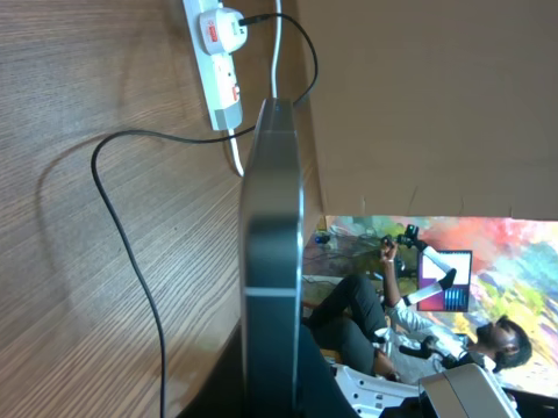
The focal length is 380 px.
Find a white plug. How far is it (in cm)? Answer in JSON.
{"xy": [224, 35], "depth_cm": 44.5}
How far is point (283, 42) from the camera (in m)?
0.737
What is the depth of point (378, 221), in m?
2.632
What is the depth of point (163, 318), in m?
0.445
